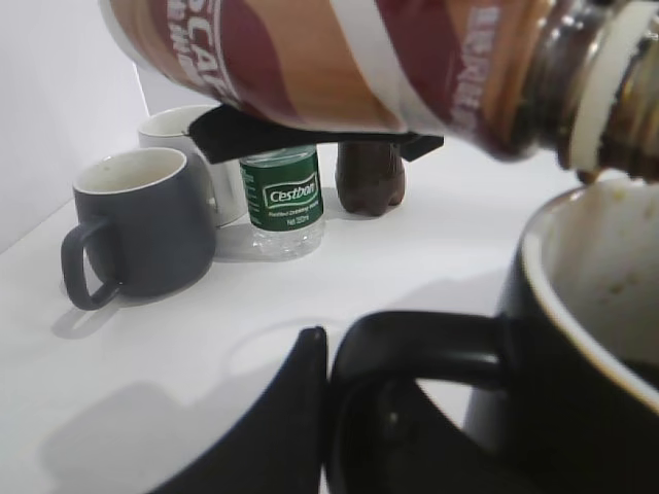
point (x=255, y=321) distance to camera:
33.0 cm
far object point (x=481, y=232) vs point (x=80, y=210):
point (x=481, y=232)
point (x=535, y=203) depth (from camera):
43.3 cm
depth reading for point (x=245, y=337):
31.9 cm
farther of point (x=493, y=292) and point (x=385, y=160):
point (x=385, y=160)
